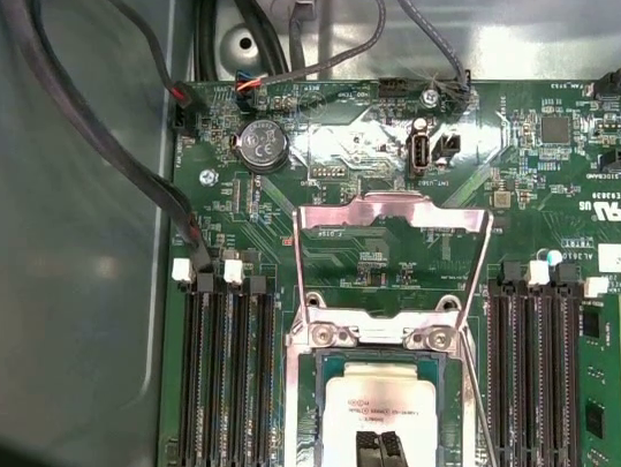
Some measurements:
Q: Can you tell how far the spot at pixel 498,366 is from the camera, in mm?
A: 177 mm.
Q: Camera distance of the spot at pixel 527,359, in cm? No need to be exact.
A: 18 cm.
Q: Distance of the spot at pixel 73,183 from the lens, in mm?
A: 136 mm.
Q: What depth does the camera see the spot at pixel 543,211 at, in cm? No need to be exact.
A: 18 cm.
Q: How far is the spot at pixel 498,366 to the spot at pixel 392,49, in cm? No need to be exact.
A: 15 cm.
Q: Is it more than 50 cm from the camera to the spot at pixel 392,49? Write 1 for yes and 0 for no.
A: 0
